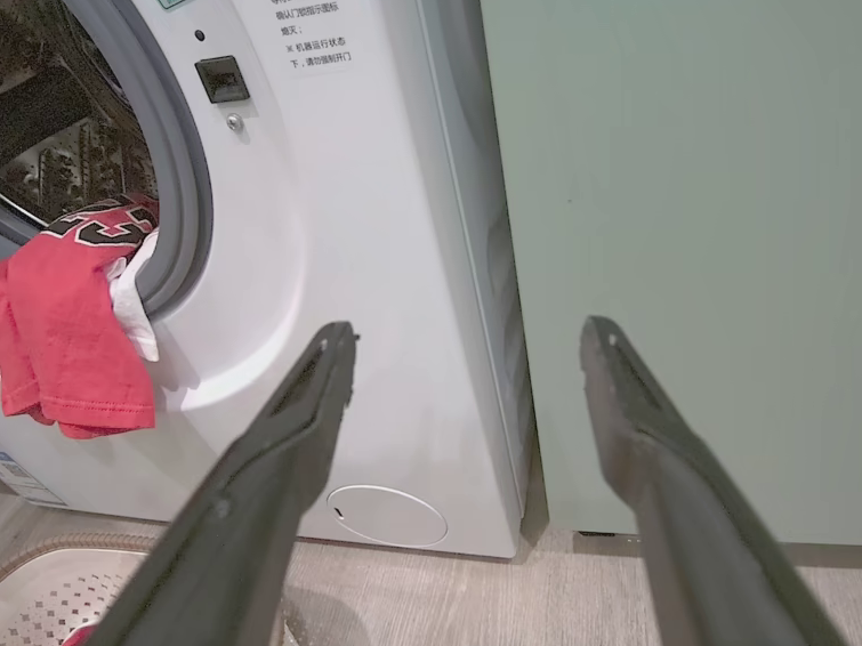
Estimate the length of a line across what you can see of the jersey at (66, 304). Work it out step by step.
Real size ≈ 17.7 cm
Edge pixels: (66, 213), (68, 436)
Size in pixels = √((68 − 66)² + (436 − 213)²) = 223 px
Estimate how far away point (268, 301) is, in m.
0.375
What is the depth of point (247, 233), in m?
0.344
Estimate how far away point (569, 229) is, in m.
0.283
